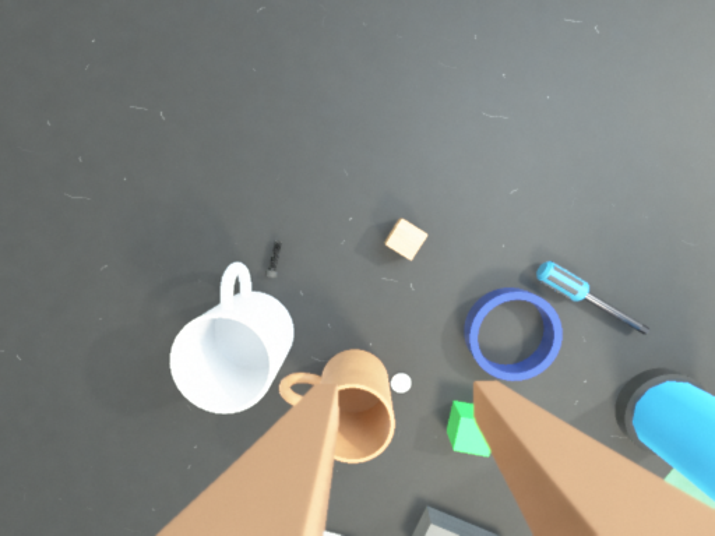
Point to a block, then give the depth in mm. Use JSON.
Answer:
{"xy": [465, 430], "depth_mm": 407}

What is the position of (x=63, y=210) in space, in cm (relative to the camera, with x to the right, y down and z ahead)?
(-30.3, -6.0, 42.0)

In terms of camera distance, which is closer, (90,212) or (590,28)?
(590,28)

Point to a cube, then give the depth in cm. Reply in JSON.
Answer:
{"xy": [405, 239], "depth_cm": 39.0}

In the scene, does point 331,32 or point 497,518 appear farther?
point 497,518

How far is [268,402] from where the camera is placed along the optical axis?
44.4 cm

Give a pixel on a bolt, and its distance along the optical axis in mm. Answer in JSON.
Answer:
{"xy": [274, 260], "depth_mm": 414}

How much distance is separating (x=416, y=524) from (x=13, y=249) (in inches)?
20.78

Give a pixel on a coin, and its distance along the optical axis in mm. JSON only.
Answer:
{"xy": [401, 383], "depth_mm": 437}

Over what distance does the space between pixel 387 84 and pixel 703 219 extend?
346 millimetres

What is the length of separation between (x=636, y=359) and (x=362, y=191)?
339 mm

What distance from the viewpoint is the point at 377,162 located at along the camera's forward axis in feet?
1.342

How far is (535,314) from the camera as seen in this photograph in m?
0.427

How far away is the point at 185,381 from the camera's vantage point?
0.350m

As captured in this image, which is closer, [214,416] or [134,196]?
[134,196]

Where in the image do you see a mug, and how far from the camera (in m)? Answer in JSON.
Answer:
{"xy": [355, 405], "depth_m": 0.438}

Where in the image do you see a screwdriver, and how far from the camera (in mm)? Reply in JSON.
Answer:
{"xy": [580, 291], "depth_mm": 400}

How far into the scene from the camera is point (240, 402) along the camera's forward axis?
354 millimetres

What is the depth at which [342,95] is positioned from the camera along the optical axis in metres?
0.401

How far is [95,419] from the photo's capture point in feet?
1.473

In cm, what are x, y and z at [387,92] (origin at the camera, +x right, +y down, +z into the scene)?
(2.9, -17.2, 40.0)

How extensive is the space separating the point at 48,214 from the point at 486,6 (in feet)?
1.588

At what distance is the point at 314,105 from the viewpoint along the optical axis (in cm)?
40.3
